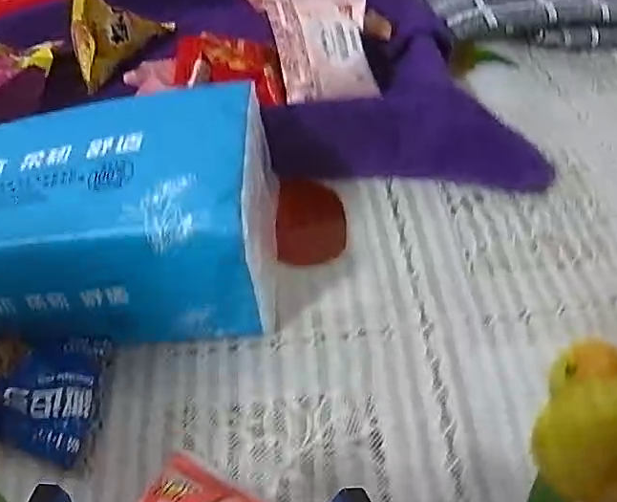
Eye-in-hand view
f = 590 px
1. How far into the scene is the point at (512,203), counting from the camera (cm)? Answer in a sentence.
I'd say 25.0 cm.
2. What distance separates the point at (10,73) from the camera (cm)? Tell me briefly.
26.6 cm.
3. Work out how much farther the point at (281,388) lies from the camera than the point at (521,493) does. Use cm. Tell me briefly.
Something like 3.4 cm.
4. The point at (507,441) — depth (cm)? Answer in a sentence.
The depth is 17.7 cm.
5. How far into the scene is the point at (582,195), counting from the camera (cm)? Tell me briefly.
About 25.1 cm.
6. depth of the point at (284,253)
Use cm. Tell me briefly.
24.0 cm, roughly.
7. How far apart are the point at (284,253) and the point at (281,388) in real space, point to point (cm)? Tell me briefly.
About 6.2 cm, straight-line.
